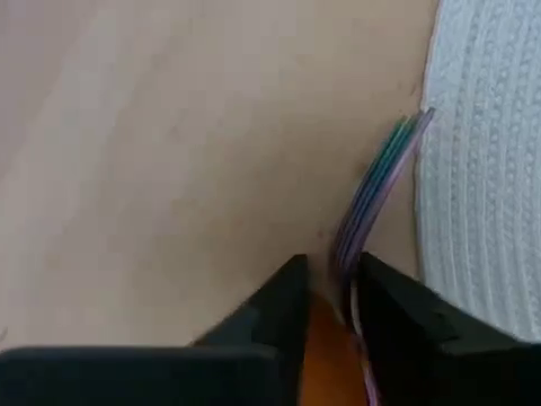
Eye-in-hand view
From the look of it, pixel (315, 355) is 10.4 centimetres from the camera.
The depth of pixel (498, 169) is 9.5 centimetres.
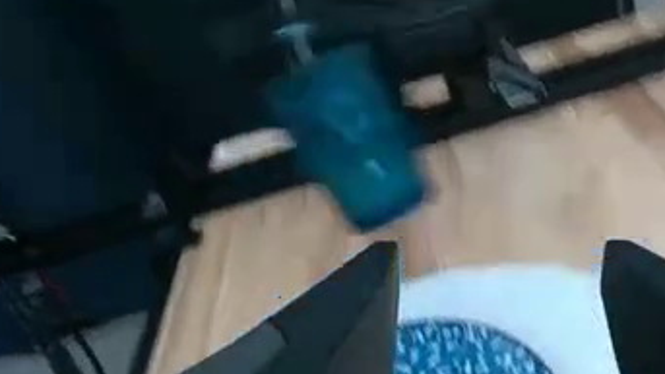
From the look of it, pixel (464, 283) is 52.0 centimetres from the camera.
The depth of pixel (392, 41) is 39.2 centimetres.
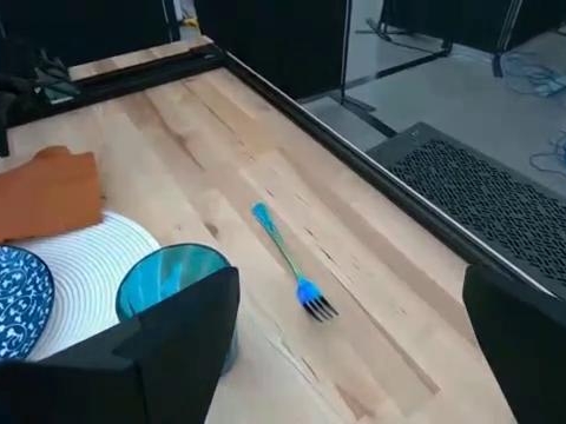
From the look of it, pixel (321, 44) is 189.7 centimetres from the camera.
The depth of pixel (349, 72) is 239.8 centimetres.
